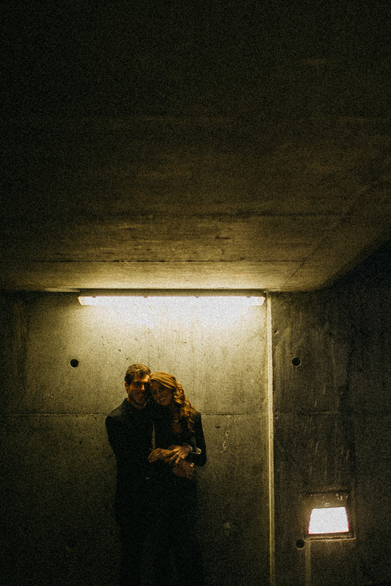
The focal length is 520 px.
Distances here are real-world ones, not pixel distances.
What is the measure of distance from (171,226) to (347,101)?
1876 millimetres

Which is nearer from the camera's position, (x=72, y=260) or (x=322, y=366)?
(x=72, y=260)

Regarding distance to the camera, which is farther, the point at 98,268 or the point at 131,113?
the point at 98,268

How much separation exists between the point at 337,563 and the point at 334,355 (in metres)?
2.28

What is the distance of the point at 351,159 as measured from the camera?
8.75 feet

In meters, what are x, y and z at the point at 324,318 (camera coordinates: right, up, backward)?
(1.55, -0.30, -6.08)

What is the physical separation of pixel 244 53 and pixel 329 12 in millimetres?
340

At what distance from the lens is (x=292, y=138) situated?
2.46m

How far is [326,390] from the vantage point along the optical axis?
19.6ft

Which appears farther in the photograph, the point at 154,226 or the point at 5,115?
the point at 154,226

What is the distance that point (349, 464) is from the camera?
5.88m

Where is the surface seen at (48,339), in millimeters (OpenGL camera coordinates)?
(-1670, -522, -6054)

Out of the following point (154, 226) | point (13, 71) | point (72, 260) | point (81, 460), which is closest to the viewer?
point (13, 71)

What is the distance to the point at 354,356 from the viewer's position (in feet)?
19.9

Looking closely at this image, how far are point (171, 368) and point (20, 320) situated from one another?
181 centimetres

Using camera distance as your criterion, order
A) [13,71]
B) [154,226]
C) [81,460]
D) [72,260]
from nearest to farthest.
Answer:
1. [13,71]
2. [154,226]
3. [72,260]
4. [81,460]

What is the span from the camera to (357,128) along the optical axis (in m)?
2.35

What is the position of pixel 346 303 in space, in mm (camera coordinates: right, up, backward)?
(1822, -132, -6121)

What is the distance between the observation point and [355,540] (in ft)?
18.9

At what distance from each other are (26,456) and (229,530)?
2377mm

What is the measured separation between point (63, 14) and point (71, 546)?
5.49 meters

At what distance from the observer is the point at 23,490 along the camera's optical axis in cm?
579

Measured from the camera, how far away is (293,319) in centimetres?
606
